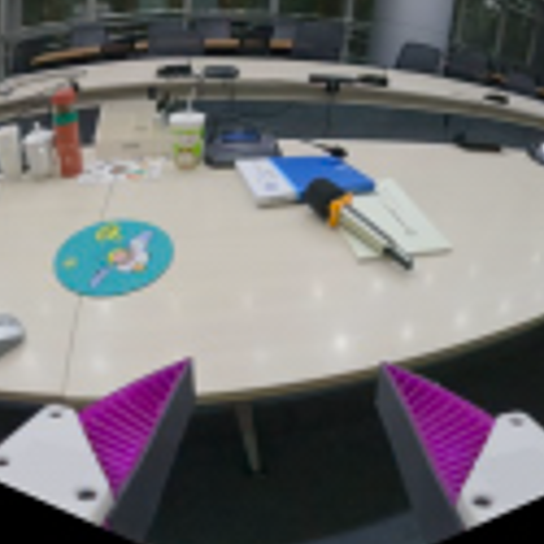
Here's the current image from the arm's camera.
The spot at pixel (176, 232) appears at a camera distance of 70.4 centimetres.
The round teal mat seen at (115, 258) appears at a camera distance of 62.1 centimetres.
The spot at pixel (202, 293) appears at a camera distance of 58.1 centimetres.
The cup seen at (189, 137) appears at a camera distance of 85.4 centimetres.
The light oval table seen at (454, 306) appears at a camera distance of 59.1 centimetres.
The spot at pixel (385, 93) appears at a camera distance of 206.9 centimetres.
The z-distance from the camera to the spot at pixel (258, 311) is 56.3 centimetres.
